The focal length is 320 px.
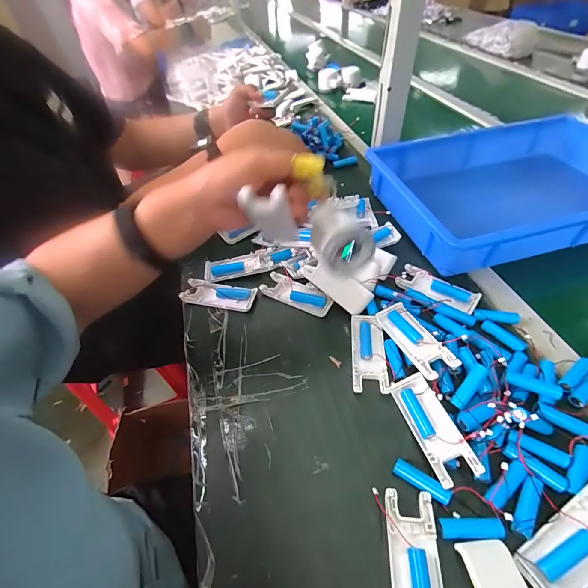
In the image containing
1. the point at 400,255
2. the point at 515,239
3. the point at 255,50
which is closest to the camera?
the point at 515,239

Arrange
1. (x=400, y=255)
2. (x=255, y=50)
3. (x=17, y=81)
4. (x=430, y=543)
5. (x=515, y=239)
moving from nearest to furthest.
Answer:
(x=430, y=543) < (x=515, y=239) < (x=400, y=255) < (x=17, y=81) < (x=255, y=50)

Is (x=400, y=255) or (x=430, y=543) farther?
(x=400, y=255)

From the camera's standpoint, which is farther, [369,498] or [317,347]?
[317,347]

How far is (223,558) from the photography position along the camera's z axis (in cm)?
27.6

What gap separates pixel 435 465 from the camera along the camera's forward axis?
0.298m

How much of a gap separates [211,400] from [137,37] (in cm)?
145.3

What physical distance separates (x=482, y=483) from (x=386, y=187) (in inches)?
17.46

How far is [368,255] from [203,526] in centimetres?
30.6

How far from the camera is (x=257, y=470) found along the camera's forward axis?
32.1 centimetres

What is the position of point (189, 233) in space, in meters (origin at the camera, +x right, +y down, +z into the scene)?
(-0.100, -0.057, 0.309)

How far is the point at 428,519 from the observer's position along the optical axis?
27.9cm

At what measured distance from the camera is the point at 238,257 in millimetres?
501

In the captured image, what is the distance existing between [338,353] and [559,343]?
26.3cm

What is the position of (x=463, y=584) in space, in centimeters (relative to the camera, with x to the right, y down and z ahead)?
(13.3, 22.9, 25.5)

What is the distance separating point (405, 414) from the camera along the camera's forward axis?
34.3 cm

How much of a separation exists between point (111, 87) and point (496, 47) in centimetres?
151.9

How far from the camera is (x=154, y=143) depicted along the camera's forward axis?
2.418 feet

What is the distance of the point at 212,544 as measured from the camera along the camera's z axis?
28.2 centimetres

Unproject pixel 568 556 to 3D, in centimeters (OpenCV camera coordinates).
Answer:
(21.4, 20.5, 25.1)

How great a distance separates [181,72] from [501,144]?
3.740 ft

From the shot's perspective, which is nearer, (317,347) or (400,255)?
(317,347)

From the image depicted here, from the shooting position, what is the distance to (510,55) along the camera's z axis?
106.3 cm
